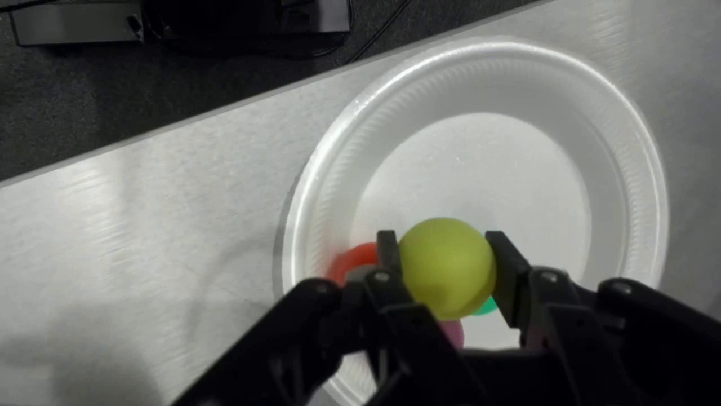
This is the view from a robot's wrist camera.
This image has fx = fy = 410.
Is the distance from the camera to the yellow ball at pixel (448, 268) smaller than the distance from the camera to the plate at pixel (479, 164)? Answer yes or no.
yes
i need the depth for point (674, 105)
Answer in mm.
Depth: 264 mm.
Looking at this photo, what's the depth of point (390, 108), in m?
That's 0.202 m.
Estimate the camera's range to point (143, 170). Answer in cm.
Roughly 20.1 cm from the viewpoint.
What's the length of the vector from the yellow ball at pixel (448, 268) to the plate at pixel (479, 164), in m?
About 0.106 m apart.
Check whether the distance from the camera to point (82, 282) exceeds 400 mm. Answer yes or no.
no
